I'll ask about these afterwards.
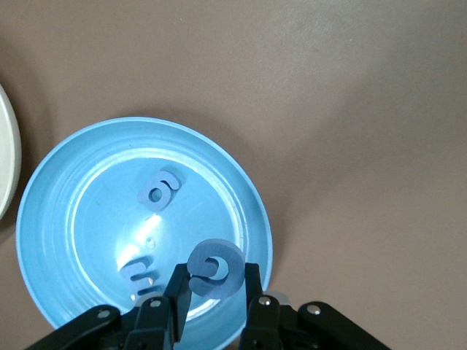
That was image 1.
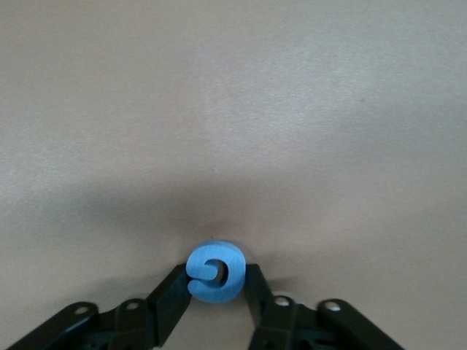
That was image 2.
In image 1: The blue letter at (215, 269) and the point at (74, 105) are 0.18 meters apart.
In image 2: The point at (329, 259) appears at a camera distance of 0.15 meters.
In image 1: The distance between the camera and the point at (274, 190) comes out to 0.23 meters.
